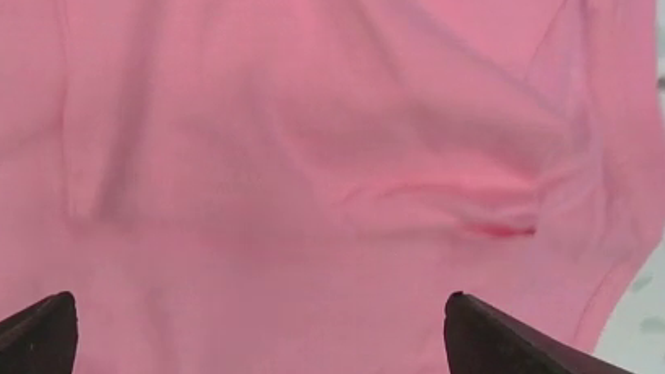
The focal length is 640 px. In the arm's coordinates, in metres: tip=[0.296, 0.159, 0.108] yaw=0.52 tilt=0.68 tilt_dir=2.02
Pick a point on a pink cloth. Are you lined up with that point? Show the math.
Pink cloth: pixel (260, 93)
Where the gripper would land if lowered vertically: (246, 228)
Error right in the image ≈ 0.006 m
Error up in the image ≈ 0.051 m
Image right, in the arm's axes = (cos(yaw), sin(yaw)) = (cos(0.52), sin(0.52)) = (0.868, 0.497)
Image up, in the arm's axes = (-sin(yaw), cos(yaw)) = (-0.497, 0.868)
Move = error right * image right + error up * image up = 0.006 * (0.868, 0.497) + 0.051 * (-0.497, 0.868) = (-0.020, 0.047) m
Goal = tip + move = (0.296, 0.159) + (-0.020, 0.047) = (0.276, 0.206) m
Length of the move = sqrt((-0.020)^2 + 0.047^2) = 0.051 m
Lined up (within 0.02 m)? 0.051 >= 0.02, so no
